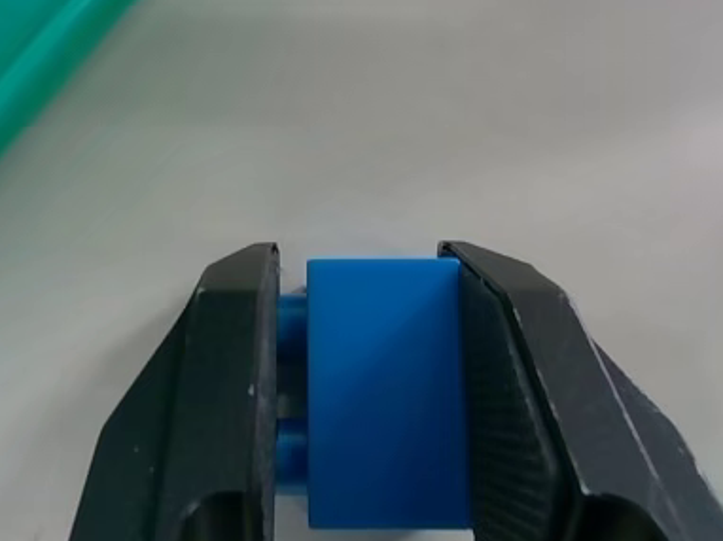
(1) Estimate the distance between the camera and the point at (534, 178). (in centimeters) Leave out the unit.
Solution: 12.1
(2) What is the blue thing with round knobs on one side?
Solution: A toy building brick
(3) Where along the depth axis is the point at (267, 209), counting from the camera? (in centimeters) Leave out the unit.
Solution: 11.3
(4) Need the farther of the point at (581, 471) and the small blue studded brick at pixel (381, 392) from the camera.
Solution: small blue studded brick at pixel (381, 392)
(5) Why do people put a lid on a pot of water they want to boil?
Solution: To keep heat in
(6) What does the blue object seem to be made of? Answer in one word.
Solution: Plastic
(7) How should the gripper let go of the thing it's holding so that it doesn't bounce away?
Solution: Lower it first, then open gently
